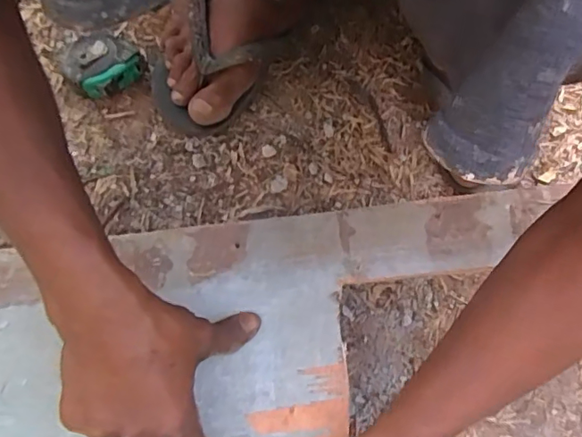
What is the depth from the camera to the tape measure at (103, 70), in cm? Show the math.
Edge pixels: (60, 66), (146, 66)
True span parallel to the image plane ≈ 8.4 cm
Span in pixels = 146 − 60 = 86 px
Focal length ≈ 530 px
Distance = focal length × true span / span in pixels = 530 × 8.4 / 86 = 51.8 cm
